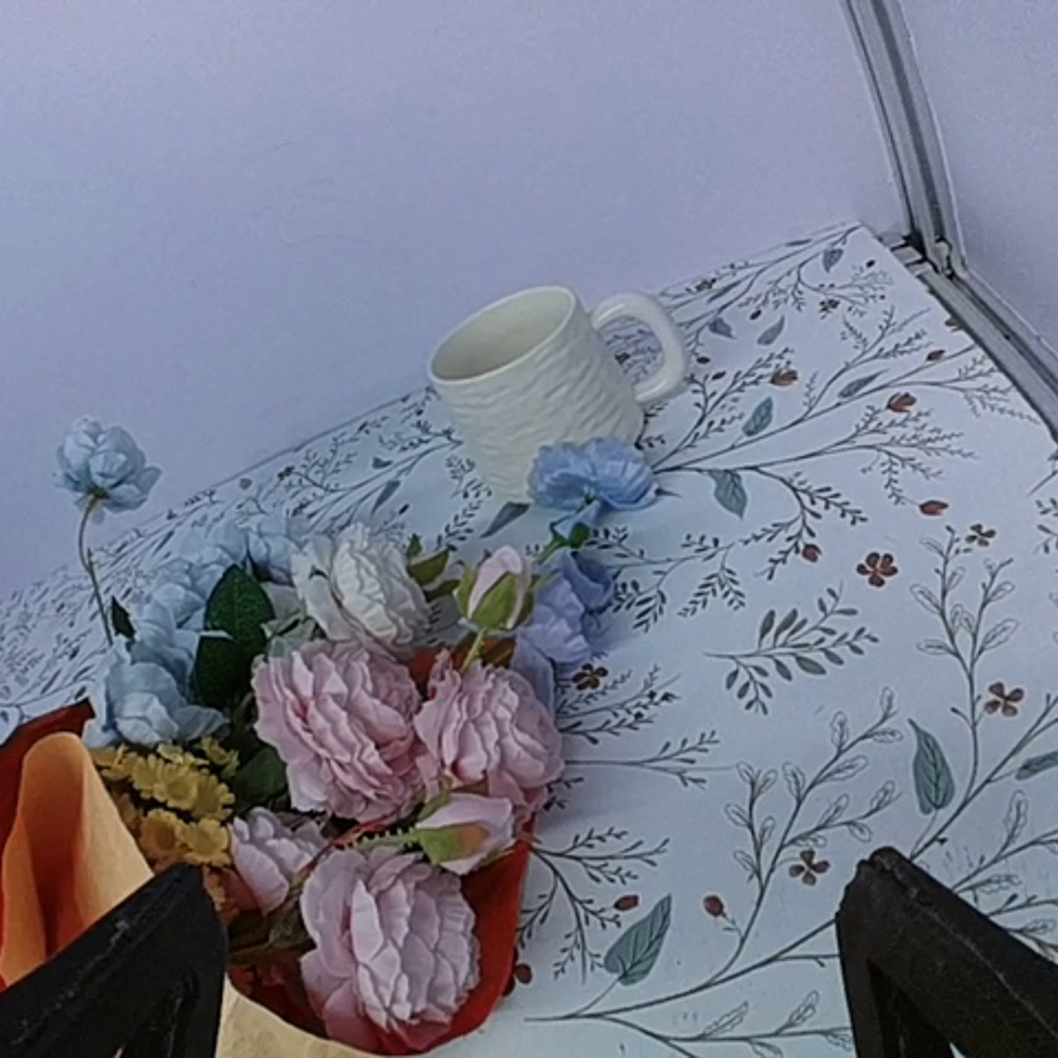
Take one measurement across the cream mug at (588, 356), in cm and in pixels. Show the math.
Actual span ≈ 12.5 cm
Edge pixels: (457, 431), (664, 313)
Span in the image = √((664 - 457)² + (431 - 313)²) = 238 px
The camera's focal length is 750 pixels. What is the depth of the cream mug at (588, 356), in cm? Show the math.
Depth = focal length · actual span / span in the image = 750 · 12.5 / 238 = 39.4 cm
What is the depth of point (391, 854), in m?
0.23
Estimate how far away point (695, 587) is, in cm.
31.9
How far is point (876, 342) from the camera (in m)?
0.37
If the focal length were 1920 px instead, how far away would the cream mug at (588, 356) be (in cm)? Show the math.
Depth = focal length · actual span / span in the image = 1920 · 12.5 / 238 = 100.8 cm
